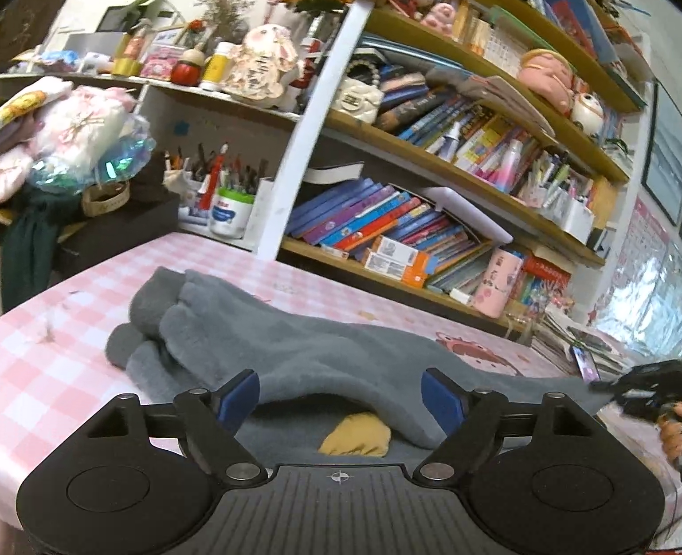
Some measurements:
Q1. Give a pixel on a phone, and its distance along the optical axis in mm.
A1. (584,365), 568mm

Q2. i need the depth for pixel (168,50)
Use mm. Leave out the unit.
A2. 561

